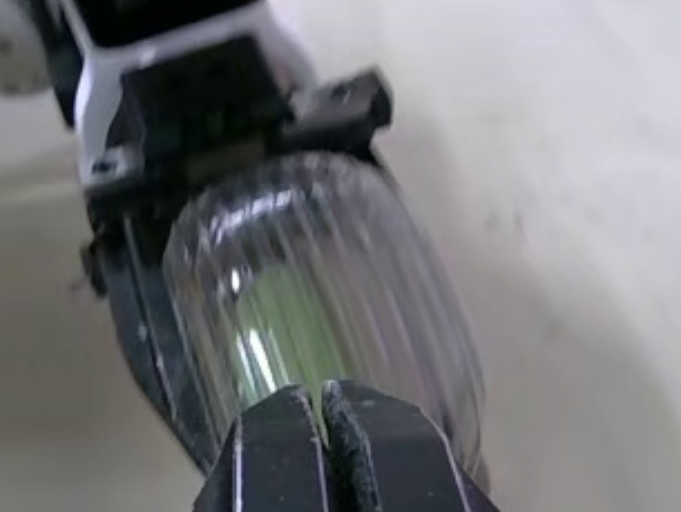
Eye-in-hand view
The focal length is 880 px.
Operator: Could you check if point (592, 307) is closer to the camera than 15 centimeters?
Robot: no
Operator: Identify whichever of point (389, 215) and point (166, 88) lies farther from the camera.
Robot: point (166, 88)
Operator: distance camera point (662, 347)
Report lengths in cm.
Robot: roughly 27.1 centimeters
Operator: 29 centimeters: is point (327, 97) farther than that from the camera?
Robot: no
